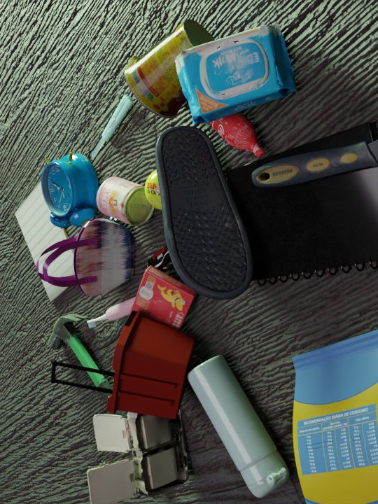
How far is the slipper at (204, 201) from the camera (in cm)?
91.3
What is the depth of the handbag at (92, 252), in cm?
107.9
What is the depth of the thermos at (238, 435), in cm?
95.4
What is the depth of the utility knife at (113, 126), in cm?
109.3
